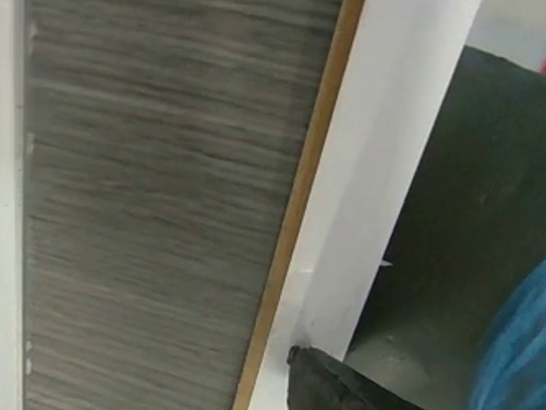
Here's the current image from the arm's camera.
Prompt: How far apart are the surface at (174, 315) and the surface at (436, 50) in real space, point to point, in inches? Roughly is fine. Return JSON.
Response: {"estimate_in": 3}

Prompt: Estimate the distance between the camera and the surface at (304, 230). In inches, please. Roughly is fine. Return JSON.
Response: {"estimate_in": 5}

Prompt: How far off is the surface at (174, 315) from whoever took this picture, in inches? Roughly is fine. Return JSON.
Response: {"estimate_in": 6}

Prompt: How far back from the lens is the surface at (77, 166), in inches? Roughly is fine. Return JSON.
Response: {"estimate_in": 6}

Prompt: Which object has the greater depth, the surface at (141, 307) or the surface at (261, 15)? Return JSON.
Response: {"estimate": "surface at (141, 307)"}

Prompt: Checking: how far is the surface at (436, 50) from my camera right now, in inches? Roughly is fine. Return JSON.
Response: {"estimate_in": 5}

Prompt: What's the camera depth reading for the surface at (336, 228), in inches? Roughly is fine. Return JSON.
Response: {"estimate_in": 5}

